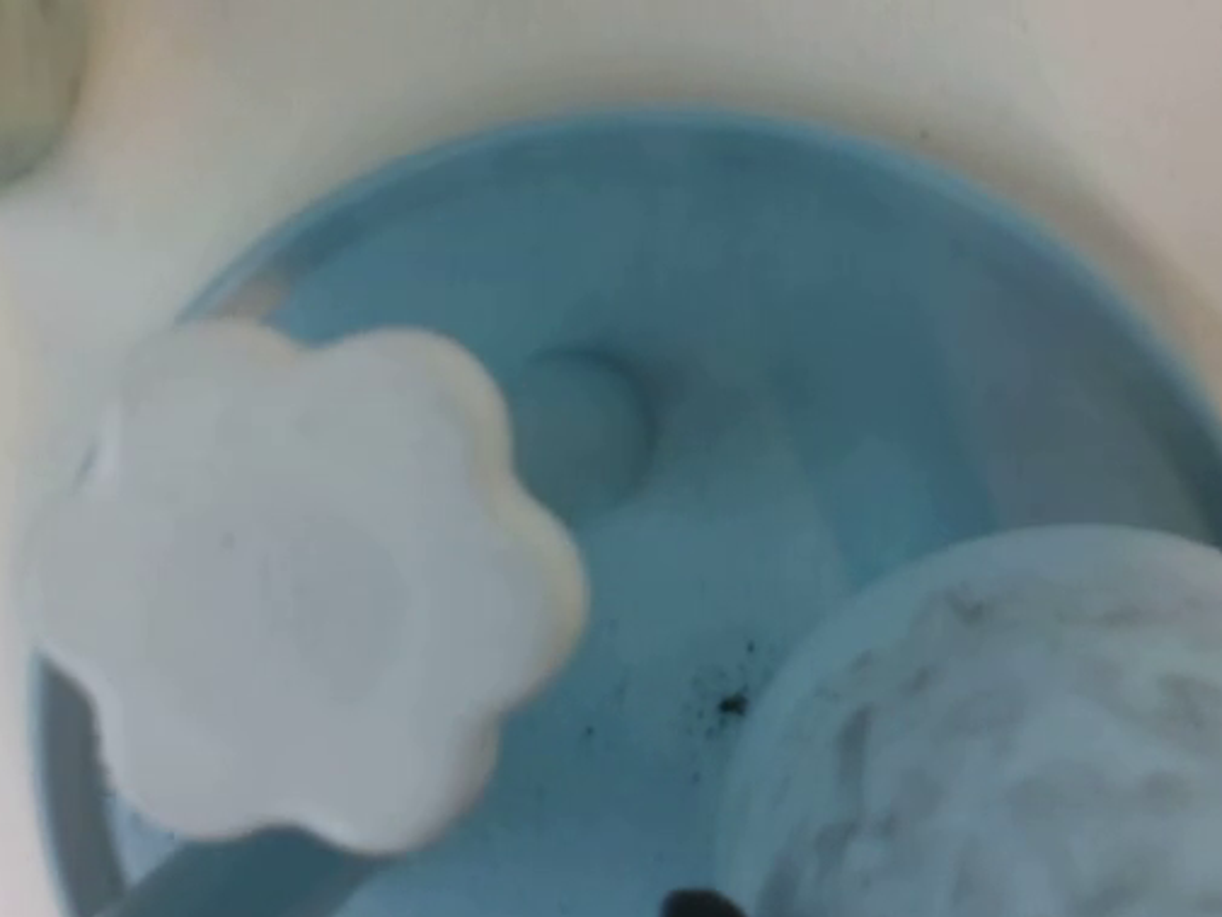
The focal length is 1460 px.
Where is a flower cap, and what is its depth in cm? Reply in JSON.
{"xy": [301, 593], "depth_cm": 8.6}
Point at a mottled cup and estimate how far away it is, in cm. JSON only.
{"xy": [1036, 823], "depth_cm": 9.0}
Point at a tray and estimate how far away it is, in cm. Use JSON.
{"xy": [794, 267], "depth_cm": 20.9}
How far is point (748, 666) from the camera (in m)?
0.220
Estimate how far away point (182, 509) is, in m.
0.086
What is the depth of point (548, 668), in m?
0.088
